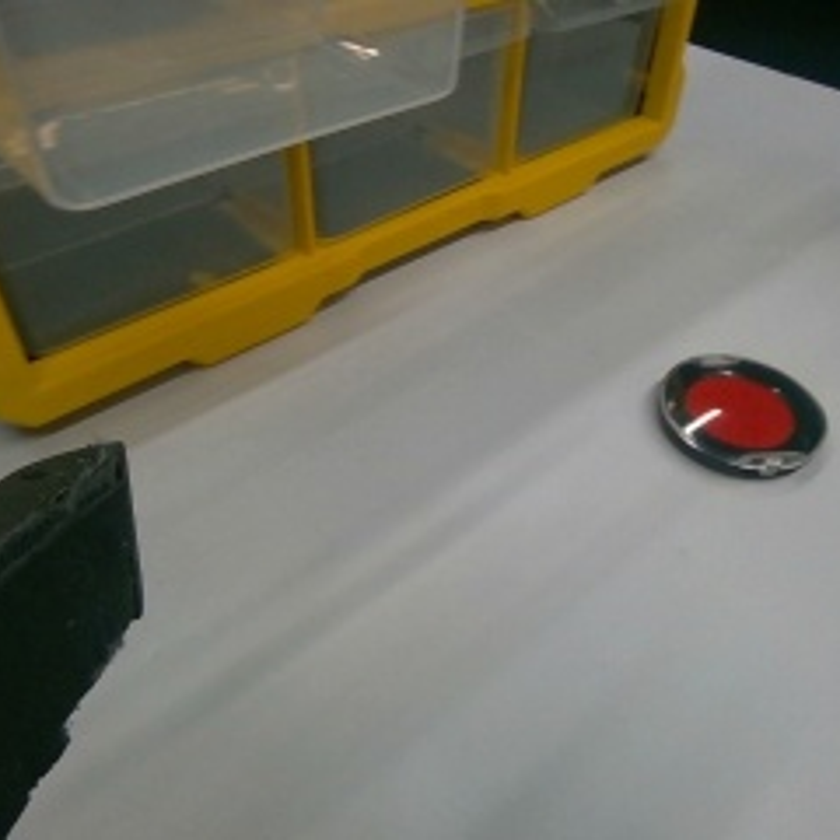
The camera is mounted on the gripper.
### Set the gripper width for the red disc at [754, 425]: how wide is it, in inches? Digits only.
1.6

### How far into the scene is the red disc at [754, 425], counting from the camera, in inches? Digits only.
11.1

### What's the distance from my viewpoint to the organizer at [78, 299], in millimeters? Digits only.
268

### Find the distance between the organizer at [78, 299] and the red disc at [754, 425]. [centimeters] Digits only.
24.9

